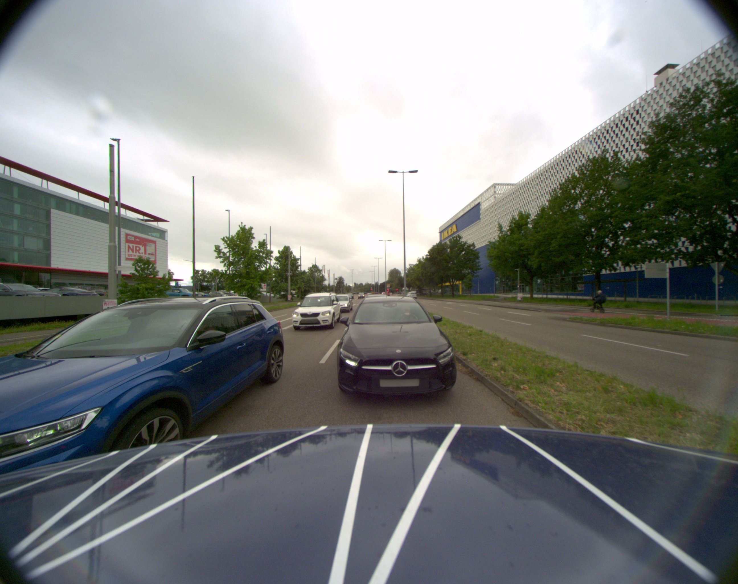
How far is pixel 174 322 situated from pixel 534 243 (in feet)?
121

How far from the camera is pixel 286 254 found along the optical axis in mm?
47311

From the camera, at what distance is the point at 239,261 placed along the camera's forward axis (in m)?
32.3

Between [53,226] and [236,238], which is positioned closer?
[236,238]

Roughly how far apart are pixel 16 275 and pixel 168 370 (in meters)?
88.1

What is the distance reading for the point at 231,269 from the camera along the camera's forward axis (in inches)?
1260

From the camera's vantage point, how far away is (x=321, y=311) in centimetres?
1122

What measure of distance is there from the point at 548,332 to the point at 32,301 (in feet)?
90.4

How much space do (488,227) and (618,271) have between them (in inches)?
1686

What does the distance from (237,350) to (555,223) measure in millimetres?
35612

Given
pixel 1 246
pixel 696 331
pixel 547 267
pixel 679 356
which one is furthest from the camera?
pixel 1 246

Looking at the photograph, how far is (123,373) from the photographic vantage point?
229 centimetres

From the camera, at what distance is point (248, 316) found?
4.23 meters

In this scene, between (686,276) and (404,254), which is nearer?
(404,254)

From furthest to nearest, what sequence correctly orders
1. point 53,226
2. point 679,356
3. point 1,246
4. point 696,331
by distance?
point 53,226 > point 1,246 > point 696,331 > point 679,356

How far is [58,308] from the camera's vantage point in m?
16.5

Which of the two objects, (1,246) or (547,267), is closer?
(547,267)

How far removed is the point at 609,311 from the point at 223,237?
38052mm

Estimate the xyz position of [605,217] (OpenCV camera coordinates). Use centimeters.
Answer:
(2269, -742, 2504)

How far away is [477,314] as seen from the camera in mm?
18798

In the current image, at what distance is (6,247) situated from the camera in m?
52.7

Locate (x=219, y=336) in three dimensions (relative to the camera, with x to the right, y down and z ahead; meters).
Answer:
(-2.04, 0.56, 3.50)

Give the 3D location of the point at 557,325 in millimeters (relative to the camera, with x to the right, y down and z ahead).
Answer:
(9507, 1548, 13151)
